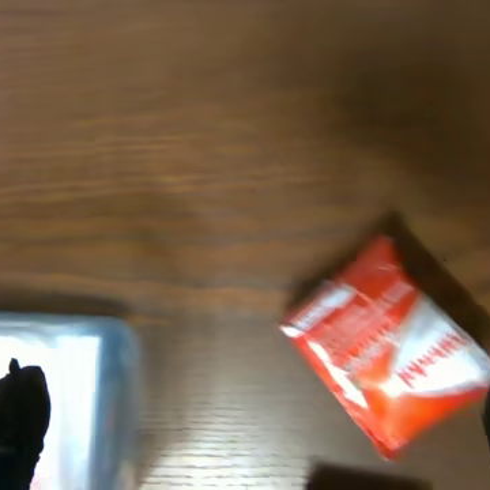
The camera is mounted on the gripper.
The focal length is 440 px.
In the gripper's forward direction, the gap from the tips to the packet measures 9 cm.
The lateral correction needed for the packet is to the right.
